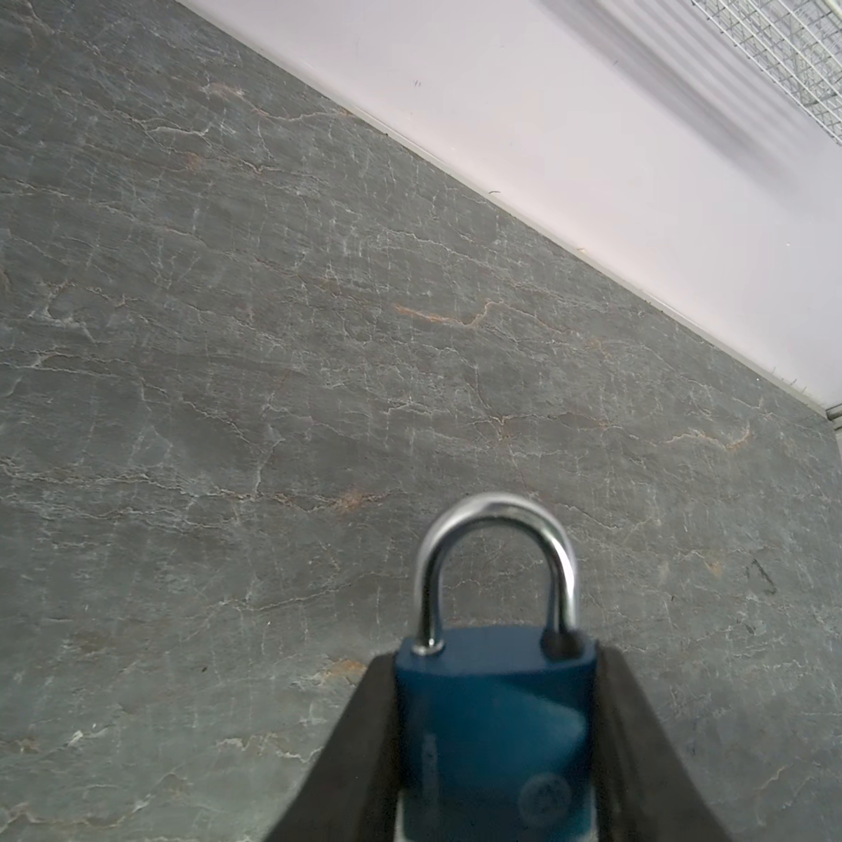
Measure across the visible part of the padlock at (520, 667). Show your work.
Physical span ≈ 3.5 cm
Edges: (395, 667), (595, 667)
Apparent span = 595 - 395 = 200 px
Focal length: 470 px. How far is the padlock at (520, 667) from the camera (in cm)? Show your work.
Distance = focal length * physical span / apparent span = 470 * 3.5 / 200 = 8.2 cm
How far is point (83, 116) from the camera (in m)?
0.348
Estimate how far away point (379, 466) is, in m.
0.358
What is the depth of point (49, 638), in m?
0.239
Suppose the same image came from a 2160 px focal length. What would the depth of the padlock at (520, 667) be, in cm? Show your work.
Distance = focal length * physical span / apparent span = 2160 * 3.5 / 200 = 37.8 cm
